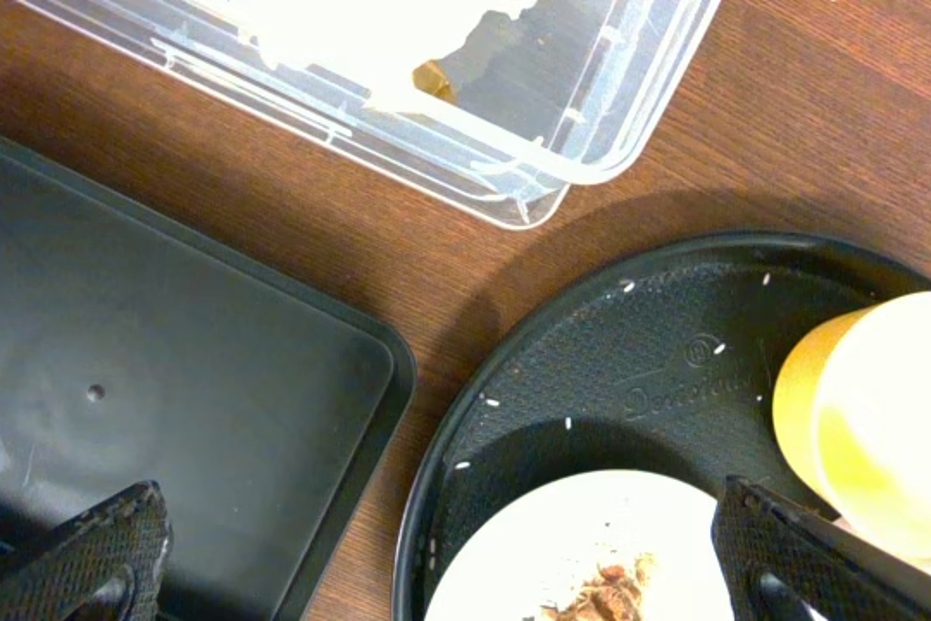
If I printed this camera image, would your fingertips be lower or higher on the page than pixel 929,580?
higher

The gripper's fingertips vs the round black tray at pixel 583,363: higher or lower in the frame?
lower

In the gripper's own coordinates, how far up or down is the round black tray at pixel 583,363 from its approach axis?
down 7.9 cm

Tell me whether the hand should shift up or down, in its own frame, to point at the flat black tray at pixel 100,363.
down

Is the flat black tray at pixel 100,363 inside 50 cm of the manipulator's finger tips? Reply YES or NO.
YES

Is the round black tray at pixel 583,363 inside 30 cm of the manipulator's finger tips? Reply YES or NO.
YES

